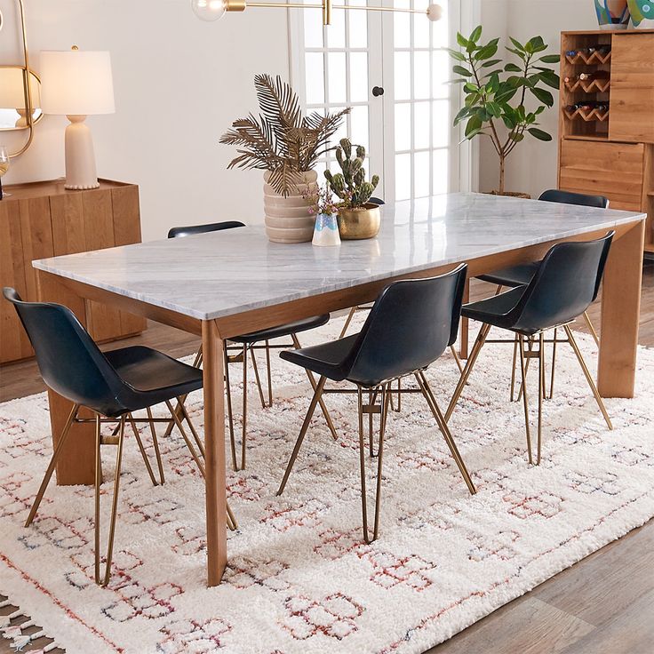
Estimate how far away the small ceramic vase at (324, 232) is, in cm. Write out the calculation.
Edges: (325, 213), (325, 246)
Real span ≈ 11.6 cm
Span in pixels = 246 − 213 = 33 px
Focal length ≈ 930 px
Depth = focal length × real span ÷ span in pixels = 930 × 11.6 ÷ 33 = 326.9 cm
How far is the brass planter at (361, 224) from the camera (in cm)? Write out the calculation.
Edges: (337, 221), (380, 221)
Real span ≈ 15.5 cm
Span in pixels = 380 − 337 = 43 px
Depth = focal length × real span ÷ span in pixels = 930 × 15.5 ÷ 43 = 335.2 cm
